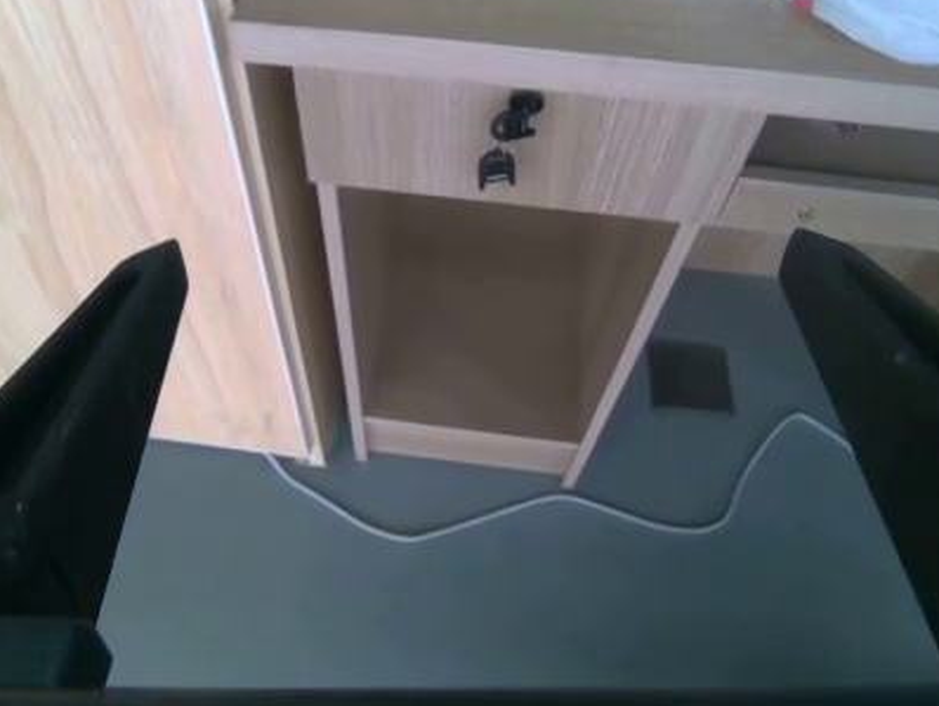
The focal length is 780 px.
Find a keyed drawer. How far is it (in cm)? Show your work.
Pixel: (626, 159)
Endpoints: (302, 125), (739, 168)
Span in the image = sqrt((739 - 302)**2 + (168 - 125)**2) = 439 px
Actual span ~ 27.5 cm
Depth = focal length * actual span / span in the image = 780 * 27.5 / 439 = 48.9 cm
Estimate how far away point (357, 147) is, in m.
0.502
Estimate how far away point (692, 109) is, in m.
0.449
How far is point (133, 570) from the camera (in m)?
0.917
